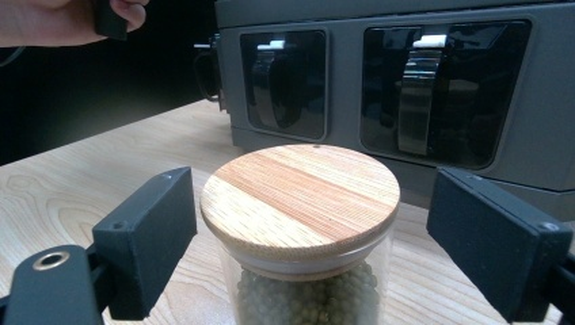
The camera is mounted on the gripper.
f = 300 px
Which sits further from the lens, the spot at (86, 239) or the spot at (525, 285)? the spot at (86, 239)
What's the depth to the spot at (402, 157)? 23.9 centimeters
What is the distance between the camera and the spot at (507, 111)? 18.4 centimeters
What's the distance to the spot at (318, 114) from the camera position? 27.5 centimeters
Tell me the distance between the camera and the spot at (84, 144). 42.5 centimeters
